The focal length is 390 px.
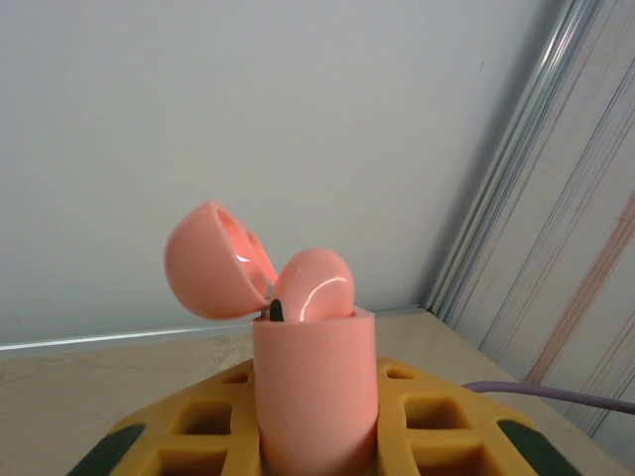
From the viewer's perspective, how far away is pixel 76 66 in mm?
438

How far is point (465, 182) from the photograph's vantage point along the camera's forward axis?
906mm

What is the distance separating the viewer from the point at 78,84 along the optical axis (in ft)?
1.463

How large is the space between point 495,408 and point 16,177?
1.819ft

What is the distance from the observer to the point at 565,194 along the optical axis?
0.747 meters

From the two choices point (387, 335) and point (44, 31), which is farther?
point (387, 335)

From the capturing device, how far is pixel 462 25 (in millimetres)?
693

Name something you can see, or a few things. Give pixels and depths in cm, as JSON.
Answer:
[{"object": "open case", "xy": [316, 387], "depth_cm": 6.0}]

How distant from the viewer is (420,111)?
28.91 inches

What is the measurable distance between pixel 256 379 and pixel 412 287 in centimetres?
95.7

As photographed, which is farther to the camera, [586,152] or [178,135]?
[586,152]

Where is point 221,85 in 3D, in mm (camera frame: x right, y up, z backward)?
(-126, 207, -527)

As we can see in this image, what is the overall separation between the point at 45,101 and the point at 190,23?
19.2 centimetres

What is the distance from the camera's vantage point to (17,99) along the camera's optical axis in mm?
424

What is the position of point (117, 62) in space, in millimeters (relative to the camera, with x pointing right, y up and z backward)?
(-232, 207, -456)

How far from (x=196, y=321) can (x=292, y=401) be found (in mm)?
659

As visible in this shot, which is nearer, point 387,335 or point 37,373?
point 37,373

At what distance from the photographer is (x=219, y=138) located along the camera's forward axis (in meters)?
0.559
